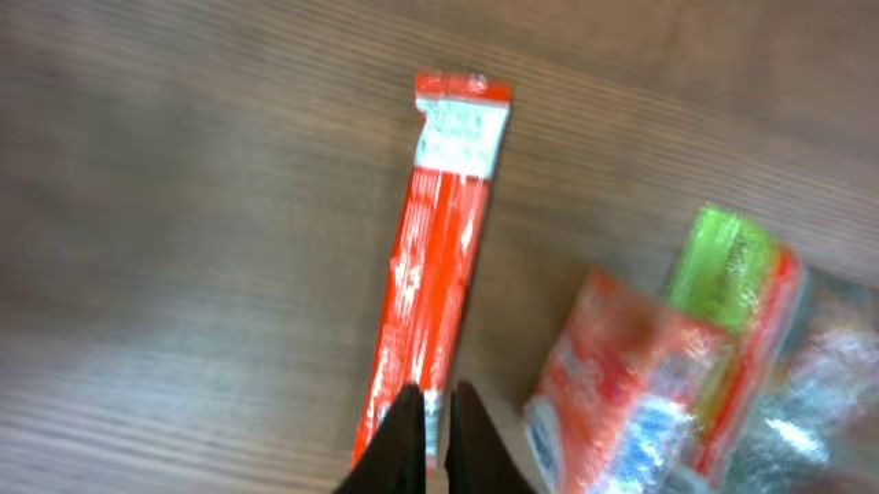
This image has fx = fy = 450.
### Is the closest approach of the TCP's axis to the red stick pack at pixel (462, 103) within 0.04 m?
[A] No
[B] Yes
[A]

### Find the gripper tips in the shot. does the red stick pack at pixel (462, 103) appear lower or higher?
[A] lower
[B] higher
[B]

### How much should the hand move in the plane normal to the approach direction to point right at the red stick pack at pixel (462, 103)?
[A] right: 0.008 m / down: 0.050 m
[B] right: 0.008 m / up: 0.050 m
[B]

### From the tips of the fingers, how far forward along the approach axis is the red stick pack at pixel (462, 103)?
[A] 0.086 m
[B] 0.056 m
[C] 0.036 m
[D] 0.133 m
[A]

